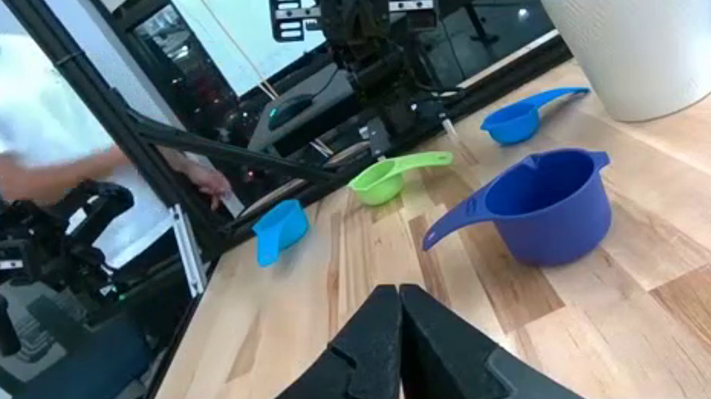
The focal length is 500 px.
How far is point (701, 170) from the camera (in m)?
0.361
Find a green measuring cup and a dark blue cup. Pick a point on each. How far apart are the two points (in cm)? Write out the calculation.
Green measuring cup: at (378, 185), depth ≈ 61.0 cm
Dark blue cup: at (568, 205), depth ≈ 32.6 cm
Difference across the image ≈ 11.5 cm
Depth difference = 61.0 − 32.6 = 28.4 cm
Total distance = √(difference across the image² + depth difference²) = √(11.5² + 28.4²) = 30.6 cm
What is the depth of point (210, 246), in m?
0.810
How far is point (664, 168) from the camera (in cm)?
38.7
